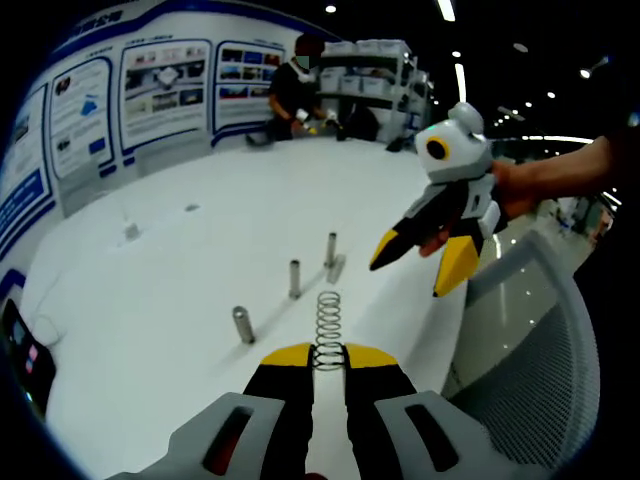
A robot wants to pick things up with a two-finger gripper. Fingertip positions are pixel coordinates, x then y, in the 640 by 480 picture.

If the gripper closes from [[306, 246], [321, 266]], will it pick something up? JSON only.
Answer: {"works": false, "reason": "misses"}

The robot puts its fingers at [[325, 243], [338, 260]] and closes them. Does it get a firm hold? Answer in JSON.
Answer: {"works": true}

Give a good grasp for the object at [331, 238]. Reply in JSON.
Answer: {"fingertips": [[315, 251], [345, 251]]}

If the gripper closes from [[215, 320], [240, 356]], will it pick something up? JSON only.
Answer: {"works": false, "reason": "slips"}

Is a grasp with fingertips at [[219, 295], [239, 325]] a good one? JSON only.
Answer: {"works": false, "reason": "finger_hits_object"}

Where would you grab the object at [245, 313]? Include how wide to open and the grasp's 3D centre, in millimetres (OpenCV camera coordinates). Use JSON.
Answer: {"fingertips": [[228, 333], [261, 322]], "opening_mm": 37, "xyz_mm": [-81, 86, 198]}

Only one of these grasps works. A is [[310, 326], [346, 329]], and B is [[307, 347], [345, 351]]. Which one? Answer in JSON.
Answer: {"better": "A", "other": "misses"}

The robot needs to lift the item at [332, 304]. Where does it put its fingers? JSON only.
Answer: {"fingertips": [[308, 314], [348, 316]]}

